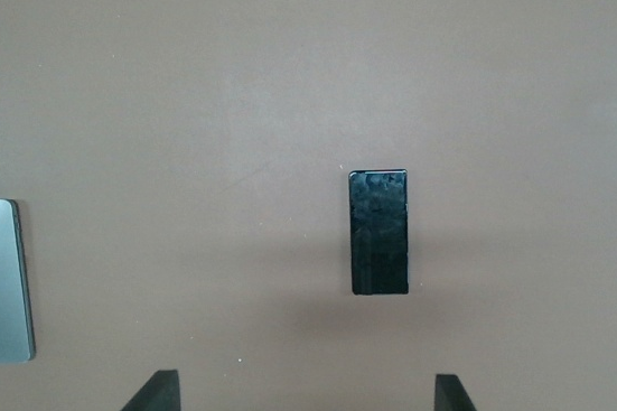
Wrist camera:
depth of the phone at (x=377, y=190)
approximately 536 mm

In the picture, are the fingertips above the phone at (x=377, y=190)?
no

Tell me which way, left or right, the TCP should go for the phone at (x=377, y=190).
right

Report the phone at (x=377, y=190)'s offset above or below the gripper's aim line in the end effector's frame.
59 mm up

